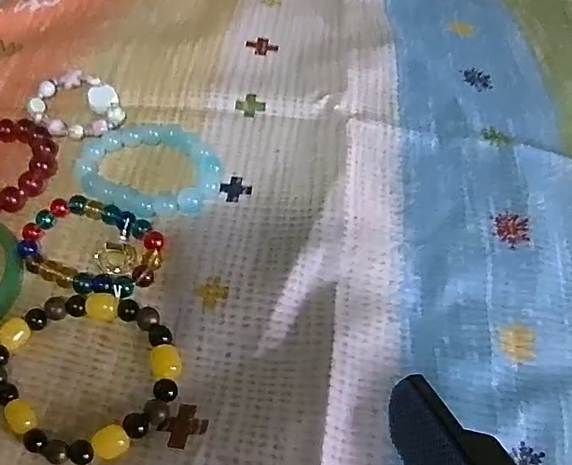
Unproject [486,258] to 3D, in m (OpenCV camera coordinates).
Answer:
(0.097, 0.012, 0.233)

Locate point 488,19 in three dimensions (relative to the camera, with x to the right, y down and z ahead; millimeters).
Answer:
(166, -166, 359)

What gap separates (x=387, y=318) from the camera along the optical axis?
0.212m

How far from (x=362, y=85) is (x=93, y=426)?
22.9cm

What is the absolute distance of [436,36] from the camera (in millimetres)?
331

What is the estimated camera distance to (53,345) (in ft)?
0.635

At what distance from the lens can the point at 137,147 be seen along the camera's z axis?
257mm

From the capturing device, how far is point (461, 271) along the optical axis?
228 millimetres

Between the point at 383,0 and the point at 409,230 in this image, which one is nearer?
the point at 409,230

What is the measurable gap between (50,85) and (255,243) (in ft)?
0.565

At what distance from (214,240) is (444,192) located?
118mm

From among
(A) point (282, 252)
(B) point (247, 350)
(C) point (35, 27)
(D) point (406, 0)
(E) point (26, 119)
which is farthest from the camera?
(D) point (406, 0)

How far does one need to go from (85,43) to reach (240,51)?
10.8 cm

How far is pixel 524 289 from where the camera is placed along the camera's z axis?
0.225m

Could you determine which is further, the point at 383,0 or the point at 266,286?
the point at 383,0

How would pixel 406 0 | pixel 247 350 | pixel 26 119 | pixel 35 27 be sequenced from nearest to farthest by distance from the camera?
1. pixel 247 350
2. pixel 26 119
3. pixel 35 27
4. pixel 406 0

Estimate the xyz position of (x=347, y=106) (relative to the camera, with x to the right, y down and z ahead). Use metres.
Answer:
(0.036, -0.070, 0.278)

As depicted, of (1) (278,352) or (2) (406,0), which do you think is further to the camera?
(2) (406,0)

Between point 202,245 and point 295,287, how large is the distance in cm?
4.6

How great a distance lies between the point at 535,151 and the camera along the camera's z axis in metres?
0.275

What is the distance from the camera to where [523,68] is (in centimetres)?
32.4

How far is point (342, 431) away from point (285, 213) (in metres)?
0.102

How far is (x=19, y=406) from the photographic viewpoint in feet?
0.556
